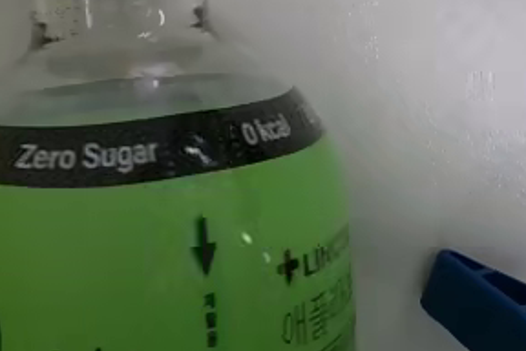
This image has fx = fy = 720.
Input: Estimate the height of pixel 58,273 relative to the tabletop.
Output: 6.5 centimetres
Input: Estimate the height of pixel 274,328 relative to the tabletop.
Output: 5.8 centimetres
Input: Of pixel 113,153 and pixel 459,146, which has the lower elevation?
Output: Pixel 459,146
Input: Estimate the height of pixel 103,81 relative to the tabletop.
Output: 5.2 centimetres
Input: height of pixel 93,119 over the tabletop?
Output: 5.7 centimetres
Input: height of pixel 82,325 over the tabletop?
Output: 6.6 centimetres
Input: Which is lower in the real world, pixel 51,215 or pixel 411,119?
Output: Pixel 411,119
